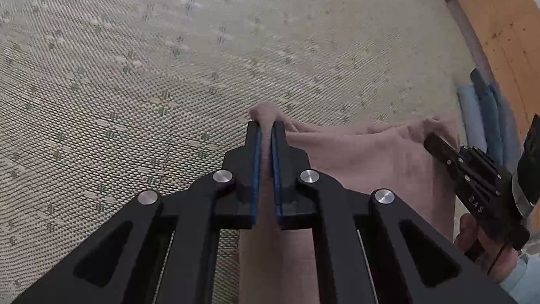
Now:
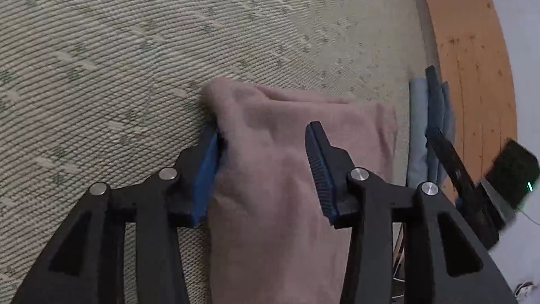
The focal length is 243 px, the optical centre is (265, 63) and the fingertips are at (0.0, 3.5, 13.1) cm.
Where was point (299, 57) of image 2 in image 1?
[310, 99]
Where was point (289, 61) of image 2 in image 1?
[300, 104]
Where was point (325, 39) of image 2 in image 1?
[340, 77]
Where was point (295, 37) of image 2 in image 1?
[303, 82]
